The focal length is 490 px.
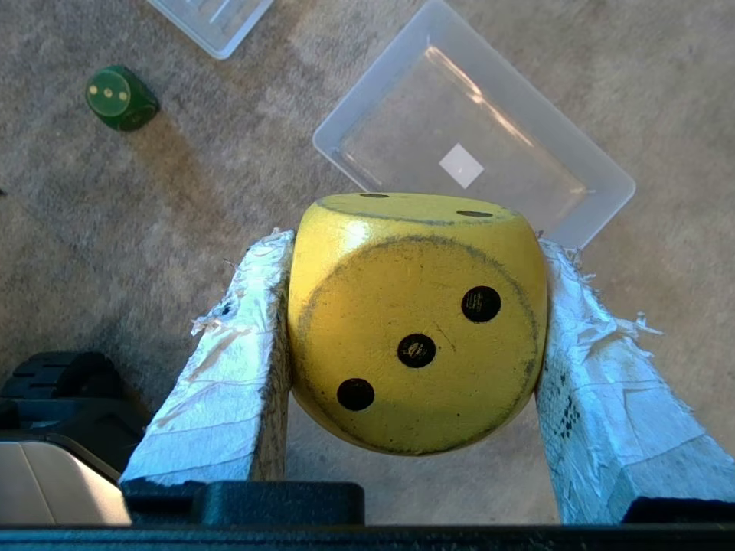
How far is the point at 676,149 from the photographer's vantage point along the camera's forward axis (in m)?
0.531

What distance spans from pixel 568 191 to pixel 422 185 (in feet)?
0.525

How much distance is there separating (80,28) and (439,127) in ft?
1.324

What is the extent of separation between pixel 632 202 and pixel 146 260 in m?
0.544

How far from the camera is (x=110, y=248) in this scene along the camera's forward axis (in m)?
0.553

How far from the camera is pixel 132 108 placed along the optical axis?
492 millimetres

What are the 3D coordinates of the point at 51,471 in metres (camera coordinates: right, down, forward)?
(-0.210, 0.130, 0.322)

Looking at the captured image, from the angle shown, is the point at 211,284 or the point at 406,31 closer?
the point at 406,31

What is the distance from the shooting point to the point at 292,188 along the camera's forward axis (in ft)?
1.780

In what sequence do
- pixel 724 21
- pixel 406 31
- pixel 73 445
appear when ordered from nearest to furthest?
pixel 73 445
pixel 406 31
pixel 724 21

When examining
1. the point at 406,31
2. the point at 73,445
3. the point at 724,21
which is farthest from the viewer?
the point at 724,21

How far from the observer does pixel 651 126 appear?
528 millimetres

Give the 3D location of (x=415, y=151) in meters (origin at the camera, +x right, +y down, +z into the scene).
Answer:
(0.051, -0.134, 0.533)

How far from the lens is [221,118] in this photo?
536 millimetres

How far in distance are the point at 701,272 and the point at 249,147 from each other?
0.522 m

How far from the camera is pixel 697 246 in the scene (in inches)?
21.35

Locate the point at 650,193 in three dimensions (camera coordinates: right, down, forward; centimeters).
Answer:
(31.0, -8.9, 53.6)

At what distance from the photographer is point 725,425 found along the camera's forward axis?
1.856 feet

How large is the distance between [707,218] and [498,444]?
1.127ft

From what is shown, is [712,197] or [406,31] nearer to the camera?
[406,31]

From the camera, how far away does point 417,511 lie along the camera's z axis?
1.904 ft

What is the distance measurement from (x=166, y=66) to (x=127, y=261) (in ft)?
0.721

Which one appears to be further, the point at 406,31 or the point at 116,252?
the point at 116,252
